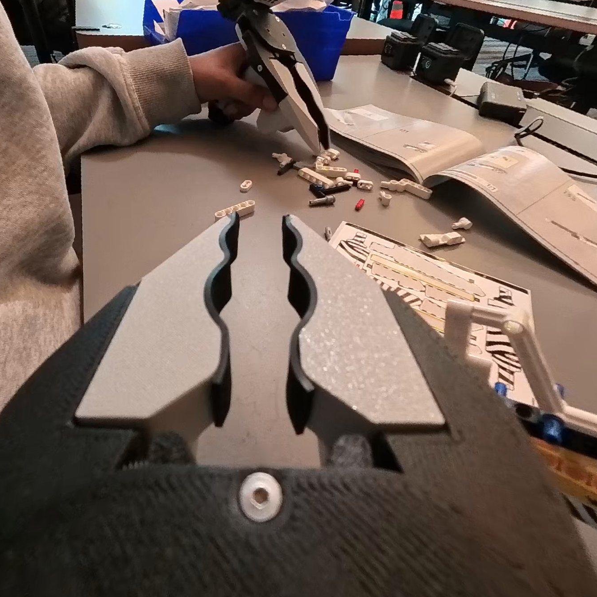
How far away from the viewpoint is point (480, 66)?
361.4cm

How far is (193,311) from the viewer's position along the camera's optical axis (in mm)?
85

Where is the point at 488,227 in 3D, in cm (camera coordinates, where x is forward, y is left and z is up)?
(33.4, -16.6, 6.8)

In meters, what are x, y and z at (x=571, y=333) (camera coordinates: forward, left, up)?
(0.261, -0.175, -0.018)

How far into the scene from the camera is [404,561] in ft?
0.167

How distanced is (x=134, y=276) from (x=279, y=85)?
0.232 metres

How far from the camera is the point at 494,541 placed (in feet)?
0.177

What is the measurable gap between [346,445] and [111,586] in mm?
36

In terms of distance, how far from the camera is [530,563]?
0.056m

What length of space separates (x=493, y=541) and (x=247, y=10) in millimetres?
419

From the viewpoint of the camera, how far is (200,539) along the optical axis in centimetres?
5.0

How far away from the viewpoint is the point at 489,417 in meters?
0.072

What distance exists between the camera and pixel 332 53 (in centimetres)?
54.5

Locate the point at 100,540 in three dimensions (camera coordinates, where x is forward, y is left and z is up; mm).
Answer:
(48, 26, -30)

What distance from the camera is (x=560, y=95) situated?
2038 mm
